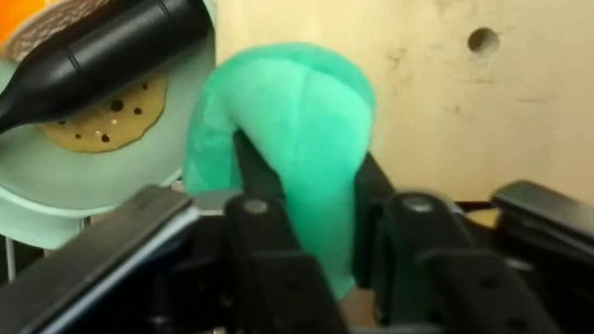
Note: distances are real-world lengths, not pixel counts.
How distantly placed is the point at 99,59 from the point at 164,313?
0.153 m

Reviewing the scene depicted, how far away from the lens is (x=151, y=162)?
0.931 ft

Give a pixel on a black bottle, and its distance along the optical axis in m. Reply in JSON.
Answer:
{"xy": [90, 59], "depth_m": 0.247}

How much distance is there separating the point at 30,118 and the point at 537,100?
175 mm

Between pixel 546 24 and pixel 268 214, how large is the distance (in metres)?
0.118

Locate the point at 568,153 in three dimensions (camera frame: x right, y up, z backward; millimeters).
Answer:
(78, 5, -216)

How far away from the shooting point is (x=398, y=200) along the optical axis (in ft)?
0.437

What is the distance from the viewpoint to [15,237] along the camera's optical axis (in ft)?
0.866

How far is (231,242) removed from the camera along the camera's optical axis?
0.390ft

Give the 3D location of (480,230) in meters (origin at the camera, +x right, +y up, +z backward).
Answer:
(0.032, -0.011, -0.132)

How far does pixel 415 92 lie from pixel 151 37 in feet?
0.341

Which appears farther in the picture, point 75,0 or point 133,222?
point 75,0

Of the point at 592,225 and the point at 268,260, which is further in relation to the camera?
the point at 592,225

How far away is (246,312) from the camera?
0.333 feet

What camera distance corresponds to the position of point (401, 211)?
130 millimetres

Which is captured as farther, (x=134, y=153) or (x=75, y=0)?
(x=134, y=153)

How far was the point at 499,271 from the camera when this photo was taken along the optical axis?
10.7 centimetres

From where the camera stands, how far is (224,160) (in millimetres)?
163
